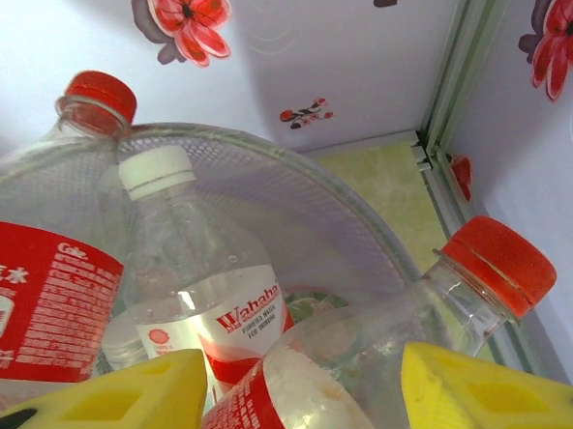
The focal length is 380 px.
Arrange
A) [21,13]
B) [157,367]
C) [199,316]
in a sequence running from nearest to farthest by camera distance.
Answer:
[157,367] < [199,316] < [21,13]

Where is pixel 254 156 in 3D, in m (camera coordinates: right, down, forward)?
(-0.016, -0.029, 0.188)

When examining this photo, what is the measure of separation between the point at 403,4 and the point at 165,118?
0.945ft

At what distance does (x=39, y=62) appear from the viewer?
36.4cm

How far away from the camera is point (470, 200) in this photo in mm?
500

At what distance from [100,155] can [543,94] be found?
0.360m

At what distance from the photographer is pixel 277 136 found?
0.507 meters

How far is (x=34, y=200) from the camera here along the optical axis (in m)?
0.198

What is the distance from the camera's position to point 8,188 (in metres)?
0.194

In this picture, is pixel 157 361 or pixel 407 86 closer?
pixel 157 361

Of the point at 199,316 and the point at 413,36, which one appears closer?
the point at 199,316

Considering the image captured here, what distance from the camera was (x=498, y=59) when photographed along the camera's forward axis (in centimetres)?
37.8

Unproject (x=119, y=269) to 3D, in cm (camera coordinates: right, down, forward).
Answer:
(-6.9, 2.3, 15.8)

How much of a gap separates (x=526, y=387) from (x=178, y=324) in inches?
4.90

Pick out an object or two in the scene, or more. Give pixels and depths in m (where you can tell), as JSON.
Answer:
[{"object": "red-capped bottle", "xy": [372, 370]}, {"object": "white-capped bottle", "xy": [207, 273], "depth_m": 0.158}]

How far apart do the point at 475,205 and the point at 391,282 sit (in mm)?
389

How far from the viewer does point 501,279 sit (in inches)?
4.15

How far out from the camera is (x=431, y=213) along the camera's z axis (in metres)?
0.464
